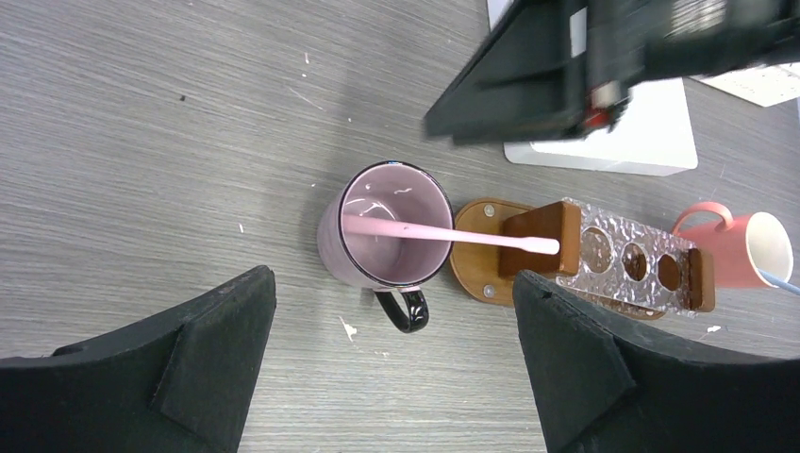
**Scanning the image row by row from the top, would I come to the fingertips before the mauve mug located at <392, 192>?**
no

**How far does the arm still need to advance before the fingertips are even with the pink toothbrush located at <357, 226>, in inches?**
~5 inches

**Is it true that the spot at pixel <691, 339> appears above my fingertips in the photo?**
no

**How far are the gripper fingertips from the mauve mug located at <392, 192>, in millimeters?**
~179 millimeters

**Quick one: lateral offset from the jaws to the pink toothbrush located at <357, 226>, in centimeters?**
3 centimeters to the left

